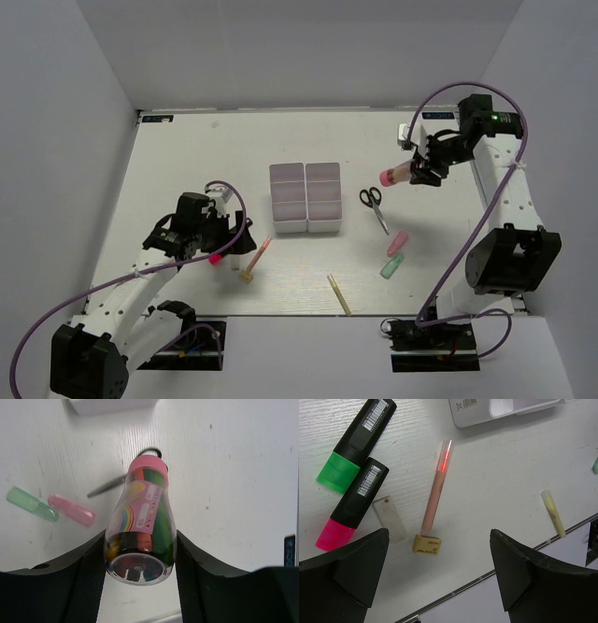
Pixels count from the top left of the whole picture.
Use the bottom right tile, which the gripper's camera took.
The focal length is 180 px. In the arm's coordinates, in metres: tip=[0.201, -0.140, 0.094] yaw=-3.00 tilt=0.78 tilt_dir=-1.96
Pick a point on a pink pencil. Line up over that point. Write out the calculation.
Pink pencil: at (436, 492)
Where the gripper would land: (410, 511)
Error right in the picture ~ 0.031 m
Error up in the picture ~ 0.023 m
Picture right, in the arm's axes = (cos(yaw), sin(yaw)) = (cos(-3.00), sin(-3.00)) = (-0.990, -0.141)
Picture up, in the arm's axes = (-sin(yaw), cos(yaw)) = (0.141, -0.990)
Move = error right * picture right + error up * picture up = 0.031 * (-0.990, -0.141) + 0.023 * (0.141, -0.990) = (-0.027, -0.027) m
Target = tip + move = (0.201, -0.140) + (-0.027, -0.027) = (0.174, -0.167) m
Length of the move = sqrt((-0.027)**2 + (-0.027)**2) = 0.038 m
Lined up to begin with (within 0.02 m)? 0.038 >= 0.02, so no
